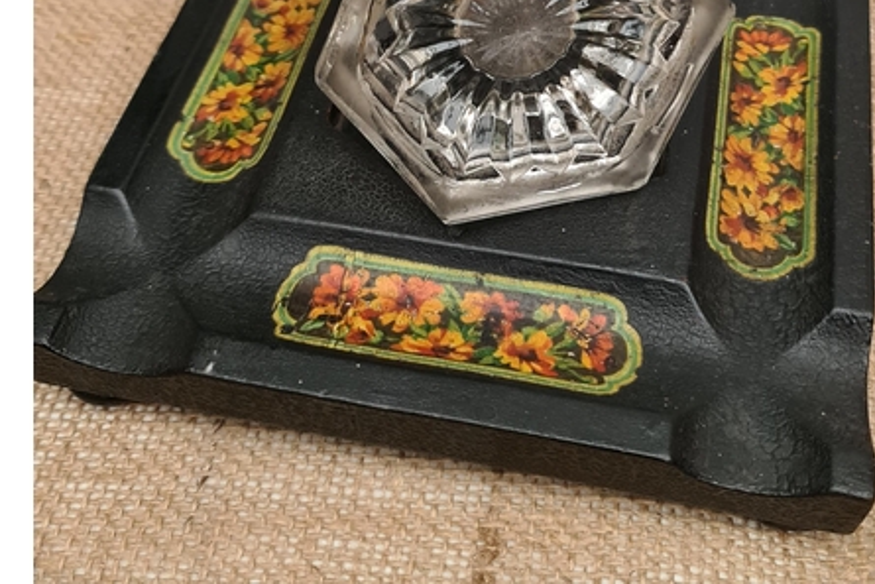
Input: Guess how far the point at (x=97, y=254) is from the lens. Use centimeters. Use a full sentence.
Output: In this image, the depth of the point at (x=97, y=254) is roughly 36.8 cm.
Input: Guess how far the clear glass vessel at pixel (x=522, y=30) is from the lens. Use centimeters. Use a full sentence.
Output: In this image, the depth of the clear glass vessel at pixel (x=522, y=30) is roughly 36.9 cm.
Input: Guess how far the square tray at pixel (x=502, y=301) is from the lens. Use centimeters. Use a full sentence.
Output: In this image, the depth of the square tray at pixel (x=502, y=301) is roughly 35.7 cm.
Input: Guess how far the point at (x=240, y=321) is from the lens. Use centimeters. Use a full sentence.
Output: In this image, the depth of the point at (x=240, y=321) is roughly 35.9 cm.
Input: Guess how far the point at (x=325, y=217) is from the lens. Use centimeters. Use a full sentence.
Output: In this image, the depth of the point at (x=325, y=217) is roughly 36.4 cm.
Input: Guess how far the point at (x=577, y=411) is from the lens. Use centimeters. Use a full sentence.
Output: In this image, the depth of the point at (x=577, y=411) is roughly 34.6 cm.
